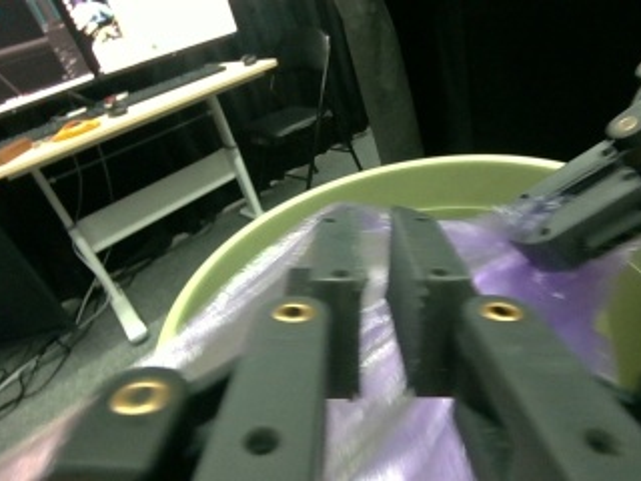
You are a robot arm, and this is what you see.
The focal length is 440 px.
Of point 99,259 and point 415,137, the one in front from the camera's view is point 415,137.
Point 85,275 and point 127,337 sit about 38 cm from each other.
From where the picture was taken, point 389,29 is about 131 cm away.
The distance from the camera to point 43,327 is 161 cm.
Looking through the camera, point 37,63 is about 155 cm away.
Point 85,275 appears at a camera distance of 186 cm.
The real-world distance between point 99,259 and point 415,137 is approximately 146 cm.
